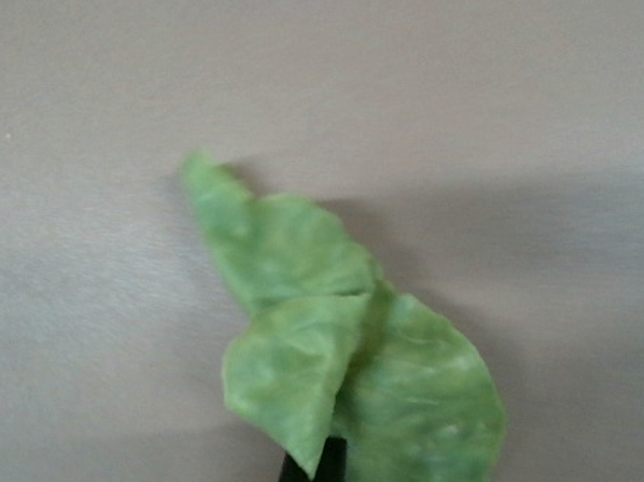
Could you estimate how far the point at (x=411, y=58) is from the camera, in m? Roughly 0.182 m
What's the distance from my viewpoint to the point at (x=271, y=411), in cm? Roughly 14.8 cm
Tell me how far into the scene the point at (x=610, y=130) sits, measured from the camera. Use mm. Roughly 177 mm
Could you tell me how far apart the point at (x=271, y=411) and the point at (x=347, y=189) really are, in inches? Roughly 2.9 in
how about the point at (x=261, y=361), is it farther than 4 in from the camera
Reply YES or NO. YES
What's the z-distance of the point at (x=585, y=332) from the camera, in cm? Roughly 17.6 cm
